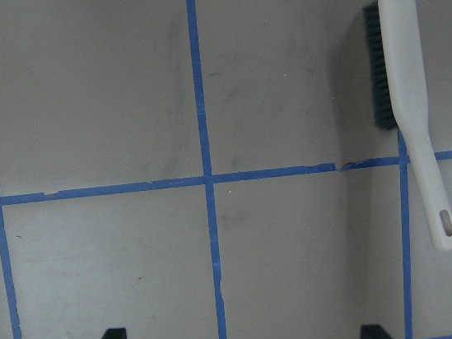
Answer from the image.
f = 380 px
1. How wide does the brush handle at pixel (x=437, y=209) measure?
Approx. 2.4 cm.
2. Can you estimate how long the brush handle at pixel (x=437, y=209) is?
Approx. 12.4 cm.
